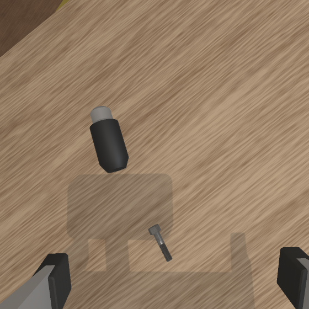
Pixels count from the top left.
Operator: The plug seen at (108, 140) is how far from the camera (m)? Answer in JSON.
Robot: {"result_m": 0.160}
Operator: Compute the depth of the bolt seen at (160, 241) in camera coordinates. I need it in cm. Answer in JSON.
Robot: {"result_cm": 16.1}
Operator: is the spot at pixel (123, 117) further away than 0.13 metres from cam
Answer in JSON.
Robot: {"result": true}
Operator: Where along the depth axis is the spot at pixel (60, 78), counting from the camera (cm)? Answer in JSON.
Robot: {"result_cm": 19.8}
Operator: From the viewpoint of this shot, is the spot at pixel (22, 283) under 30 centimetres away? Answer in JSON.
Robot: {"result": true}
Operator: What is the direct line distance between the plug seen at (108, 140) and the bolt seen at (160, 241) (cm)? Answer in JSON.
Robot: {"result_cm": 8.3}
